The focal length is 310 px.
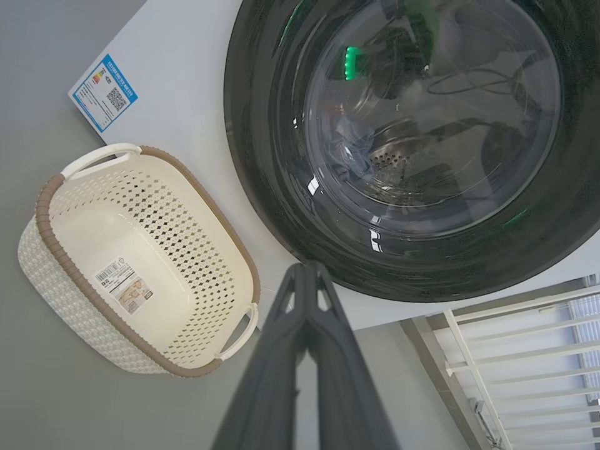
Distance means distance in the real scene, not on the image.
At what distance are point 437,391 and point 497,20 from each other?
65.85 inches

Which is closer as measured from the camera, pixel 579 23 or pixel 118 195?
pixel 579 23

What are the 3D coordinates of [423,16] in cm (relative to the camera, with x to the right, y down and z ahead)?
(13.2, -22.4, 31.5)

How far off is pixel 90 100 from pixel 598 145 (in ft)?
2.151

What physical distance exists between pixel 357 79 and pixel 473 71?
129 millimetres

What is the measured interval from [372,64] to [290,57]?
9.7cm

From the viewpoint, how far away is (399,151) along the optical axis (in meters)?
0.398

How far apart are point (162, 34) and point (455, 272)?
0.498 metres

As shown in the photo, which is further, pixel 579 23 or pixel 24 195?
pixel 24 195

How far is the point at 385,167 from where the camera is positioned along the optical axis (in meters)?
0.415

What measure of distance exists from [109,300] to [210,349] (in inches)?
6.40

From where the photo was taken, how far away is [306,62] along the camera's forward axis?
1.168 ft

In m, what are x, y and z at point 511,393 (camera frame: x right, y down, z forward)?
(1.029, 0.822, 1.445)

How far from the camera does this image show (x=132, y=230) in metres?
0.520

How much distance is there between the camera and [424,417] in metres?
1.308

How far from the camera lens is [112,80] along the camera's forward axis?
0.440m

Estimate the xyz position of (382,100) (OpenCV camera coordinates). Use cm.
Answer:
(10.2, -15.3, 37.3)

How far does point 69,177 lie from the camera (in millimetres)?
334

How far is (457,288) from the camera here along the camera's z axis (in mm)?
422

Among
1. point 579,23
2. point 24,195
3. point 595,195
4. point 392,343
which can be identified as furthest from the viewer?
point 392,343

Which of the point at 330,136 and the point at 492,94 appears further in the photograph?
the point at 330,136

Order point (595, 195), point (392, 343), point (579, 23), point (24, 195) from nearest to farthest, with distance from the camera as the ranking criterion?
point (579, 23) < point (595, 195) < point (24, 195) < point (392, 343)

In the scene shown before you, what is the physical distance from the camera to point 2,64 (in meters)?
0.429
